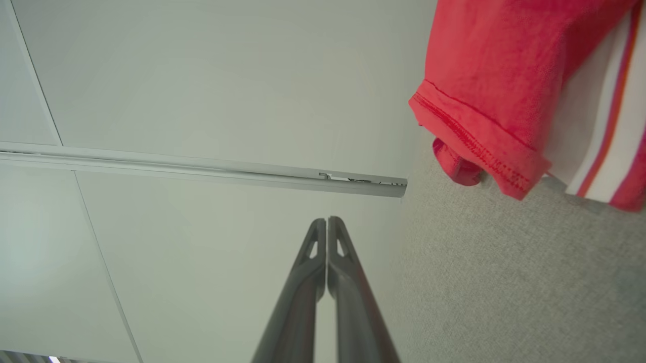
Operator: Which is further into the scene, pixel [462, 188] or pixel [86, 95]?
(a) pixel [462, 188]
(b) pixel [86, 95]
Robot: b
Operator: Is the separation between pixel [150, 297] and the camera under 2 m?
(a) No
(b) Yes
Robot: b
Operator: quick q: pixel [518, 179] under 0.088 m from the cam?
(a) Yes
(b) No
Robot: b
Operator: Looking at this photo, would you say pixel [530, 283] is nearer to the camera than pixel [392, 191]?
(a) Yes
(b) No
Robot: a
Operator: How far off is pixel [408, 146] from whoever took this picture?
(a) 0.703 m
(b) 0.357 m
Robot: a
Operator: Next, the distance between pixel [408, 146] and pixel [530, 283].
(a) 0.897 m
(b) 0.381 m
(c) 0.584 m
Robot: c
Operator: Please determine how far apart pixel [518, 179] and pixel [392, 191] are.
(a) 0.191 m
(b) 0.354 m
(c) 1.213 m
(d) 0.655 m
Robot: d
